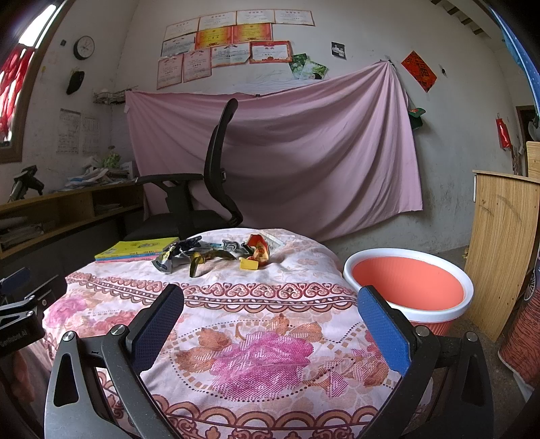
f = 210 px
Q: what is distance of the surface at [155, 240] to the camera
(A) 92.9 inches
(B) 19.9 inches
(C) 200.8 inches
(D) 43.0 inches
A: B
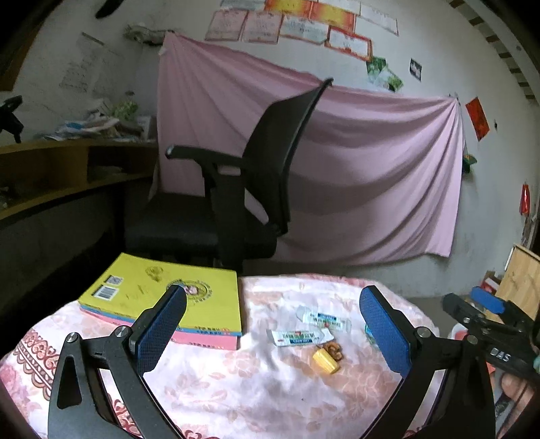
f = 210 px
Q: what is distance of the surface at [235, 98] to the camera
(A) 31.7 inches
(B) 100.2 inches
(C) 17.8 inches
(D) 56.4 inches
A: A
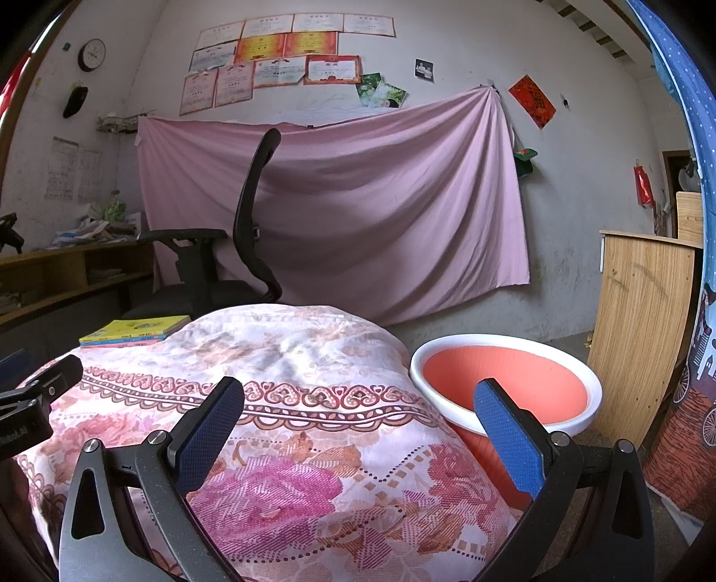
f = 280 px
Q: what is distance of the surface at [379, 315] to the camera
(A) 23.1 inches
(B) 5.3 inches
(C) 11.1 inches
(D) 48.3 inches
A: D
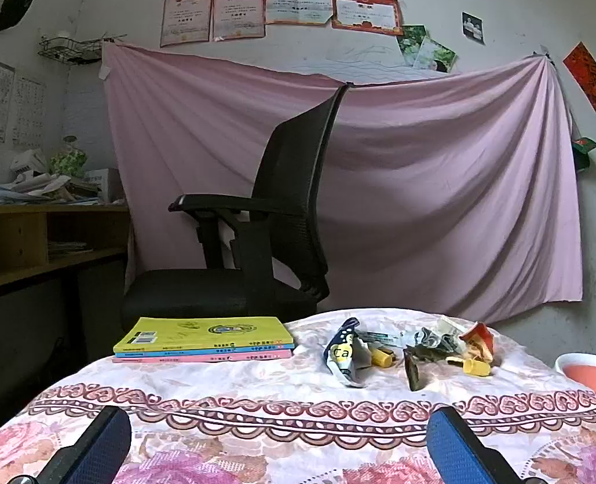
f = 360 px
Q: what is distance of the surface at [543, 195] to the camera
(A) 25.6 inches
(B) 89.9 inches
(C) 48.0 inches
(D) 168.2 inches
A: C
